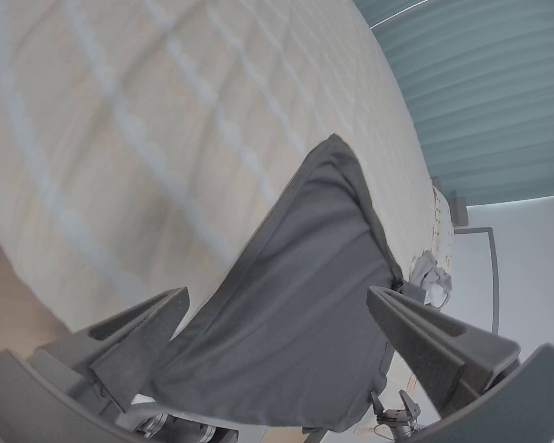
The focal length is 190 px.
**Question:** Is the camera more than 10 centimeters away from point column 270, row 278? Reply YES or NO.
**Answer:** YES

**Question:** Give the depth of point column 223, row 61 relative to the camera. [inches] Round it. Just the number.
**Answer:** 6

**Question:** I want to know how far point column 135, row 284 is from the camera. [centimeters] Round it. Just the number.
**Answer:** 12

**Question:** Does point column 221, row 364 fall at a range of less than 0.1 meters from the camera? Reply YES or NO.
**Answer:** NO

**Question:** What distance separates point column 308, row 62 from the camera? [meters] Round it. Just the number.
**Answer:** 0.26

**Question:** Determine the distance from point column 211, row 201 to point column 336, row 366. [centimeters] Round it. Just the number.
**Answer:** 33

